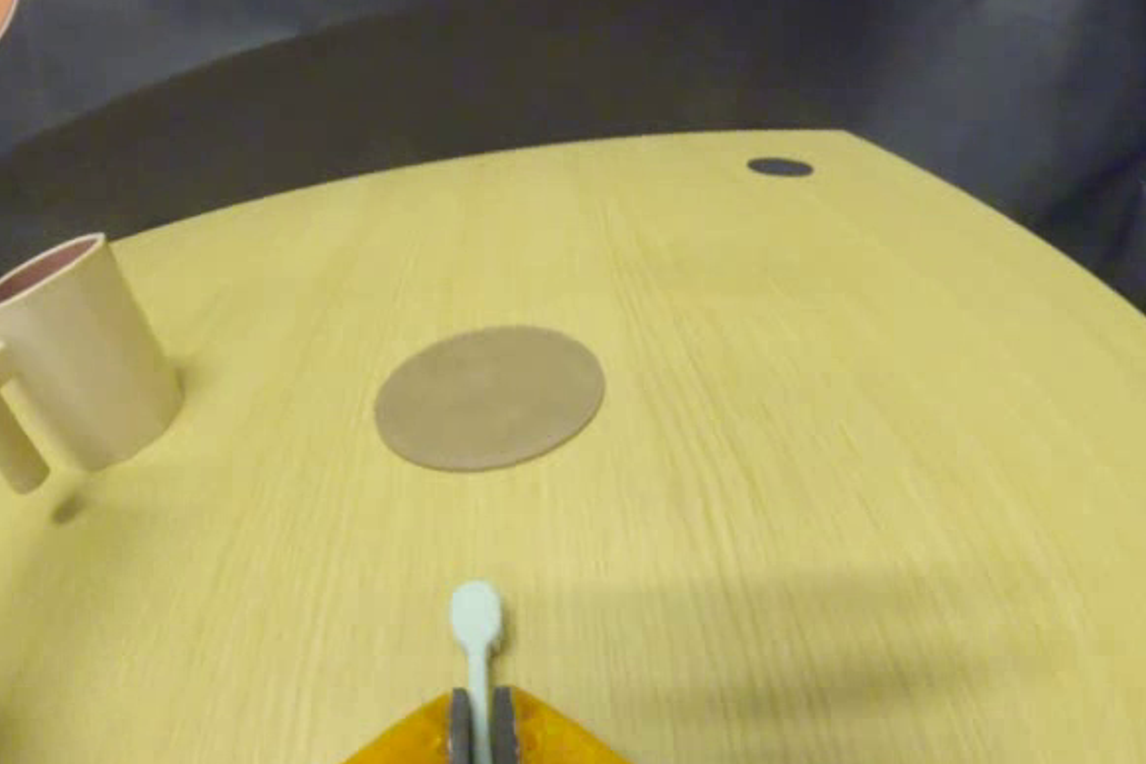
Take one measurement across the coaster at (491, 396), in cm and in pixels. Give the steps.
Real size ≈ 8.7 cm
Edges: (374, 416), (606, 383)
Apparent size = sqrt((606 - 374)^2 + (416 - 383)^2) = 234 px
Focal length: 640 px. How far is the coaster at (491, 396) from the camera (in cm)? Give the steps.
Distance = focal length * real size / apparent size = 640 * 8.7 / 234 = 23.8 cm
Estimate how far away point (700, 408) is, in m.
0.210
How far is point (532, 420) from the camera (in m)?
0.218
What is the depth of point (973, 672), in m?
0.112
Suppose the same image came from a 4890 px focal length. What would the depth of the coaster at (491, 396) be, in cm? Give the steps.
Distance = focal length * real size / apparent size = 4890 * 8.7 / 234 = 181.8 cm
